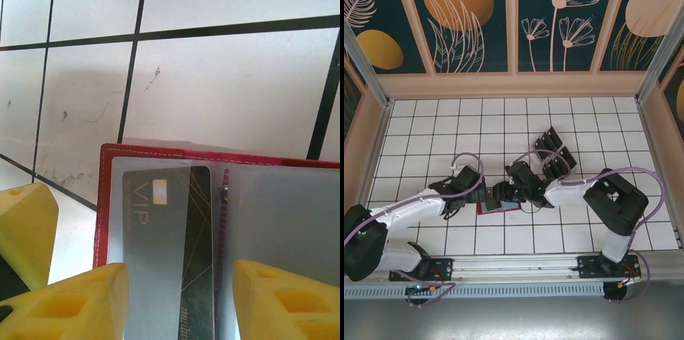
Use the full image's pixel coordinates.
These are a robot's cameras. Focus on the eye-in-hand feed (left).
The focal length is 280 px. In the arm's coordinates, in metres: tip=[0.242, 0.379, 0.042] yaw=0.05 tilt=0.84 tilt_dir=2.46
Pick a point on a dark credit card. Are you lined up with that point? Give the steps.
Dark credit card: pixel (160, 247)
Where the gripper would land if it went straight down: (216, 261)
Gap right in the picture ≈ -0.028 m
Gap up in the picture ≈ 0.002 m
Picture right, in the arm's axes = (cos(yaw), sin(yaw)) = (cos(0.05), sin(0.05)) = (0.999, 0.050)
Picture up, in the arm's axes = (-sin(yaw), cos(yaw)) = (-0.050, 0.999)
Move = gap right × picture right + gap up × picture up = -0.028 × (0.999, 0.050) + 0.002 × (-0.050, 0.999) = (-0.028, 0.001) m
Target = tip + move = (0.242, 0.379) + (-0.028, 0.001) = (0.214, 0.380) m
Length of the move = √((-0.028)² + 0.001²) = 0.028 m
Lined up (within 0.02 m)? 0.028 ≥ 0.02, so no
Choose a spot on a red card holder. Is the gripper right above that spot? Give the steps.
Red card holder: pixel (100, 213)
Where the gripper would land if it went straight down: (216, 261)
Gap right in the picture ≈ -0.074 m
Gap up in the picture ≈ 0.017 m
Picture right, in the arm's axes = (cos(yaw), sin(yaw)) = (cos(0.05), sin(0.05)) = (0.999, 0.050)
Picture up, in the arm's axes = (-sin(yaw), cos(yaw)) = (-0.050, 0.999)
Move = gap right × picture right + gap up × picture up = -0.074 × (0.999, 0.050) + 0.017 × (-0.050, 0.999) = (-0.075, 0.013) m
Target = tip + move = (0.242, 0.379) + (-0.075, 0.013) = (0.167, 0.392) m
Length of the move = √((-0.075)² + 0.013²) = 0.076 m
Lined up (within 0.02 m)? 0.076 ≥ 0.02, so no
